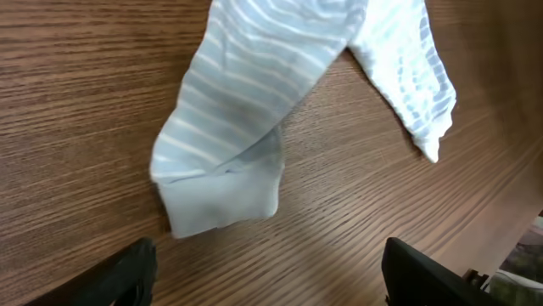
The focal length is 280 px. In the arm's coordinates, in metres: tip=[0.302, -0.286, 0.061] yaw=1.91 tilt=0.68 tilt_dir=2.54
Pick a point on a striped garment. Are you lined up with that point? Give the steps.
Striped garment: pixel (274, 42)
Going straight down, the gripper lands at: (198, 203)
Gap right in the image ~ 0.047 m
Gap up in the image ~ 0.097 m
Image right, in the arm's axes = (cos(yaw), sin(yaw)) = (cos(1.91), sin(1.91)) = (-0.333, 0.943)
Image up, in the arm's axes = (-sin(yaw), cos(yaw)) = (-0.943, -0.333)
Move = gap right * image right + gap up * image up = 0.047 * (-0.333, 0.943) + 0.097 * (-0.943, -0.333) = (-0.107, 0.012) m
New position = tip + move = (0.302, -0.286) + (-0.107, 0.012) = (0.195, -0.274) m
Distance to move = sqrt((-0.107)**2 + 0.012**2) = 0.108 m
Lined up (within 0.02 m)? 0.108 >= 0.02, so no
